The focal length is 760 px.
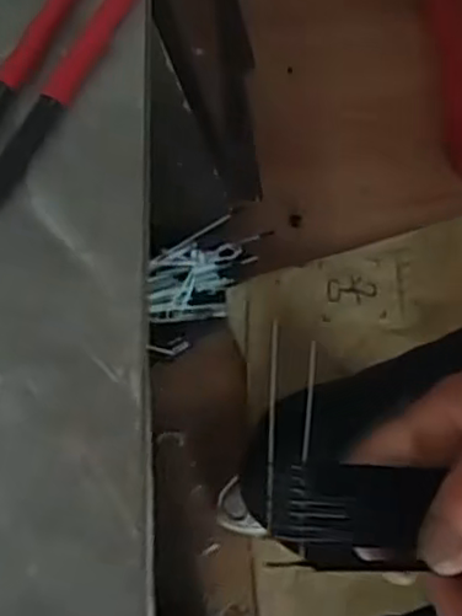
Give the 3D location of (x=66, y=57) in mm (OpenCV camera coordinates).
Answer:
(-78, -119, 362)

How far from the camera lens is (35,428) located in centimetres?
30.8

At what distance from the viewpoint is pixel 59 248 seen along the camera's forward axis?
329 millimetres

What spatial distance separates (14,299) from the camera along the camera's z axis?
0.326 meters

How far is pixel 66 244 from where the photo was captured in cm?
32.9

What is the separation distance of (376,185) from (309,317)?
0.886ft

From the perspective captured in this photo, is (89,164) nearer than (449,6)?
Yes

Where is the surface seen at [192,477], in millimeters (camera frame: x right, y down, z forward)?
(-47, 220, 1061)

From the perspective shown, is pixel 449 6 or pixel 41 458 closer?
pixel 41 458

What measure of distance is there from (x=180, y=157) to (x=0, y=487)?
0.707 meters

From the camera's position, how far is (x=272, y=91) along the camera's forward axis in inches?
48.83

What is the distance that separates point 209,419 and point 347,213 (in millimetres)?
380

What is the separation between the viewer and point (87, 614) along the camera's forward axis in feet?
0.939

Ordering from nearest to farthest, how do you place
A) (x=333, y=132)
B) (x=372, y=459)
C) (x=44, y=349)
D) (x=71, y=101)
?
(x=372, y=459)
(x=44, y=349)
(x=71, y=101)
(x=333, y=132)

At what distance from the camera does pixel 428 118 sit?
1238 mm

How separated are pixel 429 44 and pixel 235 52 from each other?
349mm

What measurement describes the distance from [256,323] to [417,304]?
23.5 cm

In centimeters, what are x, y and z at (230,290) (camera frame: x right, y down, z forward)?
(0.1, -2.7, 113.6)

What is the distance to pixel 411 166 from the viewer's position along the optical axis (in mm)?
1222

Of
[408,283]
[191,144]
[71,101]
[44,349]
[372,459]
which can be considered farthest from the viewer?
[408,283]

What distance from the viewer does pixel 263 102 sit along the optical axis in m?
1.226

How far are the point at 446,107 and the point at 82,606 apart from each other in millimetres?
1119
